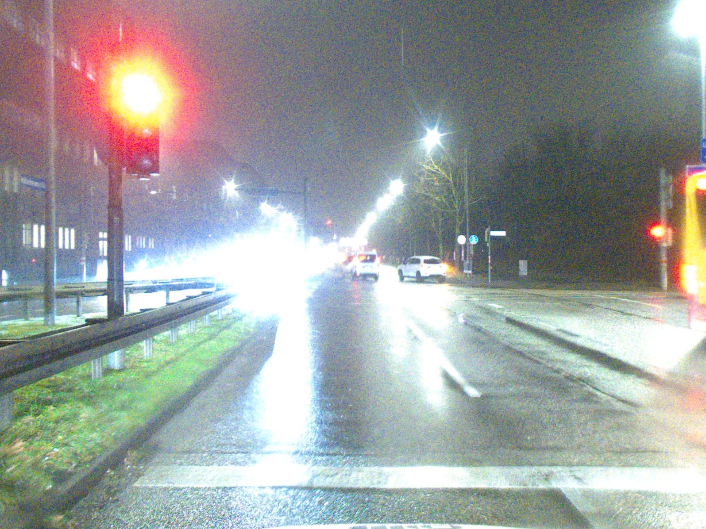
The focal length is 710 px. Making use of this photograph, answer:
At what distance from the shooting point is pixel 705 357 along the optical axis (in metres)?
11.5

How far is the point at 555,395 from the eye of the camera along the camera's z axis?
8.17 metres

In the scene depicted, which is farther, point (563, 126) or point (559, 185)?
point (563, 126)

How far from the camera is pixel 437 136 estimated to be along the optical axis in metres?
53.1

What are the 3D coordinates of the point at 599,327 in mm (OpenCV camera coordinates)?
(5597, 1360, 16082)

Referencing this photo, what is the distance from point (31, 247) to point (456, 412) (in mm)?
53563

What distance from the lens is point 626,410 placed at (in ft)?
24.4

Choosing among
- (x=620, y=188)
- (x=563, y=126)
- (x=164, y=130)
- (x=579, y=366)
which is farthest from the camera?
(x=563, y=126)

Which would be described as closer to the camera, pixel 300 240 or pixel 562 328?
pixel 562 328

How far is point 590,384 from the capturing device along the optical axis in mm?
9014

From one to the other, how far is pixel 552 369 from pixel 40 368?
7123 mm

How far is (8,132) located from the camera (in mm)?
51297

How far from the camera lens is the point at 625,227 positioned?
55495mm

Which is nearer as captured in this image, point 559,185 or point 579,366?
point 579,366

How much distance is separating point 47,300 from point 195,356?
483 centimetres

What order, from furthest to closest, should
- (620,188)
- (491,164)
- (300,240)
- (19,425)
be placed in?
(491,164), (620,188), (300,240), (19,425)

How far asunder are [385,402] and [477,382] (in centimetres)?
173

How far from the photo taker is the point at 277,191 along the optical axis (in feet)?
149

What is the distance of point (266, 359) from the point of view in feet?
36.0

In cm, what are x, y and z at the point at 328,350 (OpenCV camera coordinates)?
(-42, 142, 1244)

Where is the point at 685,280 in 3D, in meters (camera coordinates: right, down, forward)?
(5.77, 0.26, 12.27)

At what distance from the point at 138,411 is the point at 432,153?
2125 inches

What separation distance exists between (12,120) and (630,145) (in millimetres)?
48072
